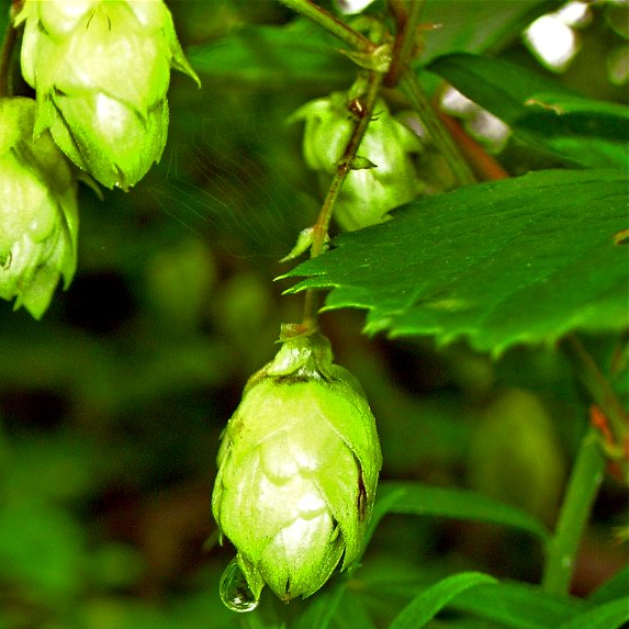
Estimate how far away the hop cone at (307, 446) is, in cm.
43.6
